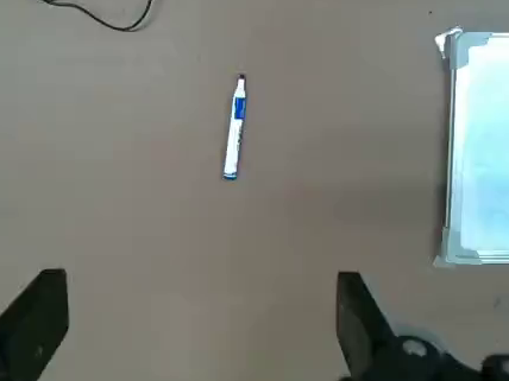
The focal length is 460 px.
sideways and up-down fingertip shift to the marker located at column 239, row 97 - Right 14 mm, up 34 mm
camera-to-marker located at column 239, row 97 distance - 592 mm
